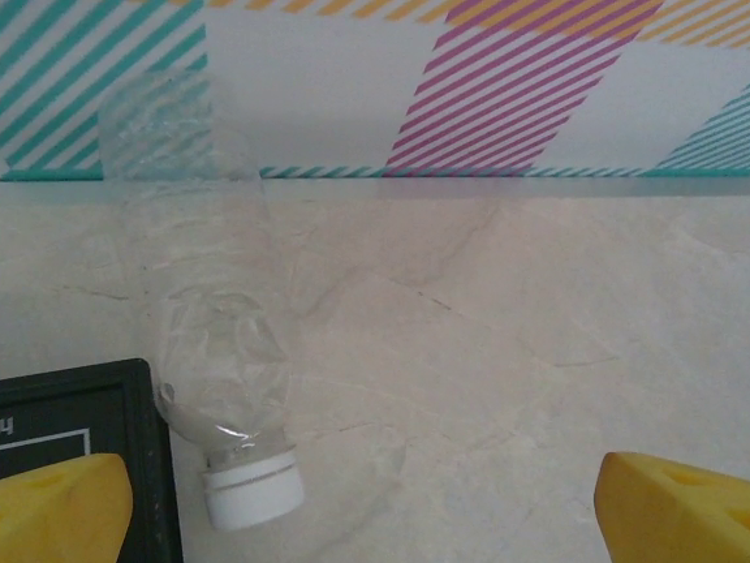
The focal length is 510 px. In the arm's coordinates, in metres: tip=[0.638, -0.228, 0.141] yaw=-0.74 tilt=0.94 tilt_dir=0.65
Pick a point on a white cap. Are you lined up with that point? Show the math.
White cap: pixel (245, 495)
Spot straight below the gripper: (299, 509)
Gap right in the picture ≈ -0.018 m
Gap up in the picture ≈ 0.004 m
Picture right, in the arm's axes = (cos(yaw), sin(yaw)) = (cos(-0.74), sin(-0.74)) = (0.738, -0.674)
Picture up, in the arm's axes = (-sin(yaw), cos(yaw)) = (0.674, 0.738)
Move = gap right × picture right + gap up × picture up = -0.018 × (0.738, -0.674) + 0.004 × (0.674, 0.738) = (-0.011, 0.015) m
Target = tip + move = (0.638, -0.228) + (-0.011, 0.015) = (0.627, -0.213) m
Length of the move = √((-0.011)² + 0.015²) = 0.019 m
Lined up (within 0.02 m)? 0.019 < 0.02, so yes
